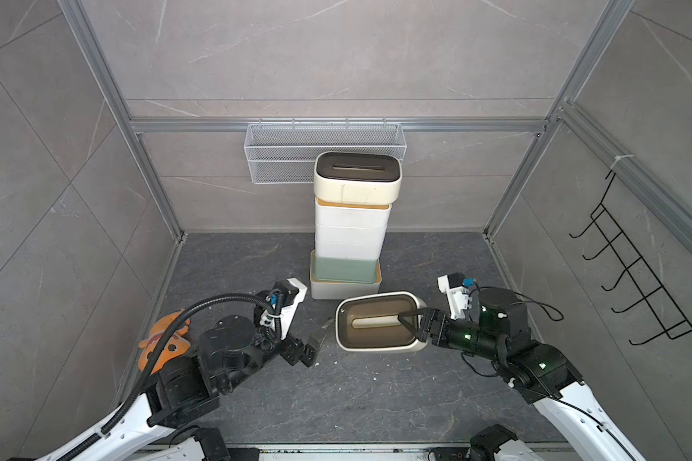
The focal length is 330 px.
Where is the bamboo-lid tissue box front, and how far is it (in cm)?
(346, 241), 86.5 cm
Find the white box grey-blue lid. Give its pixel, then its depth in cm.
(346, 241), 86.5 cm
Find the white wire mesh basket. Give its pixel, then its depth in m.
(271, 157), 0.904 m
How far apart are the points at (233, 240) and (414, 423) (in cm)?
82.8
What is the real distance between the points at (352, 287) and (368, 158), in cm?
38.4
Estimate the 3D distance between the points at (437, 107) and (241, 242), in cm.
76.7
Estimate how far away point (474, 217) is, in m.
1.242
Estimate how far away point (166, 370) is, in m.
0.449
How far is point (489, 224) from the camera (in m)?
1.248
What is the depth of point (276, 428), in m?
0.809
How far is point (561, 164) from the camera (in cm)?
92.2
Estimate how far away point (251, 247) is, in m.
1.189
